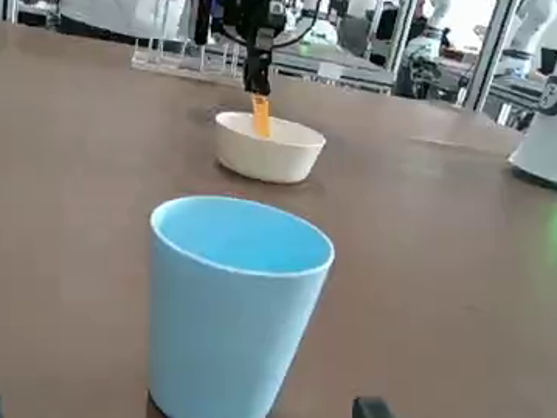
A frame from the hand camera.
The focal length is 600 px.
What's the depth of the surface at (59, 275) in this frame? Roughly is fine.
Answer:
Its depth is about 35 centimeters.
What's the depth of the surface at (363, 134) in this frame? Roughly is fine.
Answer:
Its depth is about 97 centimeters.
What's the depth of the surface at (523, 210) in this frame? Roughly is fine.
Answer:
Its depth is about 74 centimeters.
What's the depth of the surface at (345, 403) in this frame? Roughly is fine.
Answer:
Its depth is about 30 centimeters.
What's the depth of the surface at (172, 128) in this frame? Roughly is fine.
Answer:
Its depth is about 74 centimeters.
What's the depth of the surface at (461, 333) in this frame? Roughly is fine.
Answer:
Its depth is about 40 centimeters.
